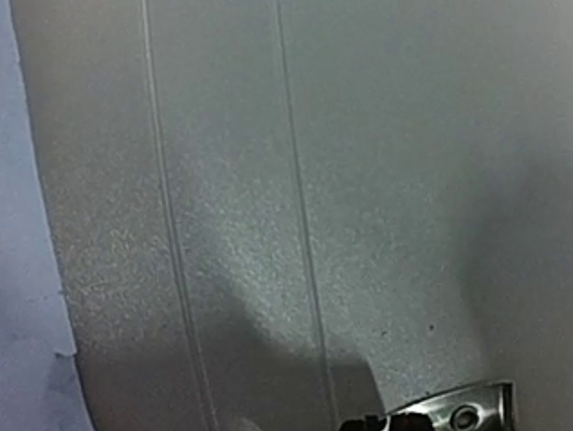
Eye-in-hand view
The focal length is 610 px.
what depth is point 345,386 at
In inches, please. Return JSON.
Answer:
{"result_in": 4.0}
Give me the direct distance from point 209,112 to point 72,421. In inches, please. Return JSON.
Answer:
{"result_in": 2.0}
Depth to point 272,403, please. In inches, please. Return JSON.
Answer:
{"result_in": 3.8}
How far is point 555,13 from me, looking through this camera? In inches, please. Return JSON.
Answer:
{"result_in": 4.4}
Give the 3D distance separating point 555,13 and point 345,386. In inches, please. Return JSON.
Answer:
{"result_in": 3.3}
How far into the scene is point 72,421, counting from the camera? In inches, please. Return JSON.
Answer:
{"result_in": 3.3}
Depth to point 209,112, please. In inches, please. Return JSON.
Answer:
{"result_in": 3.5}
